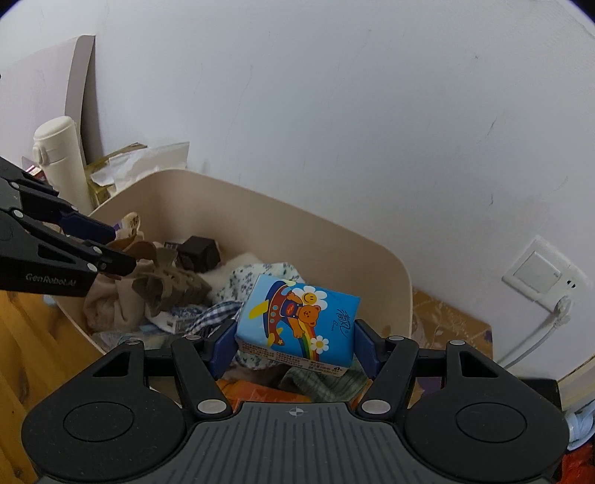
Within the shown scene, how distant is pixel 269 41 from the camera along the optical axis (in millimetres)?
250

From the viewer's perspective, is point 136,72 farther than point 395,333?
Yes

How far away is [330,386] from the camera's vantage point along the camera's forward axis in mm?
170

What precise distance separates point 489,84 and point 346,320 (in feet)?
0.931

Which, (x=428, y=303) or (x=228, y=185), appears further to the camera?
(x=428, y=303)

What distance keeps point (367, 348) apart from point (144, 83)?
48.6cm

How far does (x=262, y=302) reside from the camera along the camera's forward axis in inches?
5.44

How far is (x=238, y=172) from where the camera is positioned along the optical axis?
15.49 inches

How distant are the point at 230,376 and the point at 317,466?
15.8 centimetres

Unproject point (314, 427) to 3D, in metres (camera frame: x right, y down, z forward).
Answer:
(0.004, 0.035, 0.051)

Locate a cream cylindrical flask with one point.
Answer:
(61, 160)

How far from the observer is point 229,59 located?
0.278m

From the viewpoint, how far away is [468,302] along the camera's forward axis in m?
0.380

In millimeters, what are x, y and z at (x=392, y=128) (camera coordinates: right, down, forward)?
(108, -150, 274)

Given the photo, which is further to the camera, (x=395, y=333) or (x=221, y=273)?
(x=221, y=273)

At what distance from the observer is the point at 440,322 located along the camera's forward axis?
14.47 inches

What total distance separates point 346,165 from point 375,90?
0.103 m

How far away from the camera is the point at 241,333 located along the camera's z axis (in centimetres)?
12.9
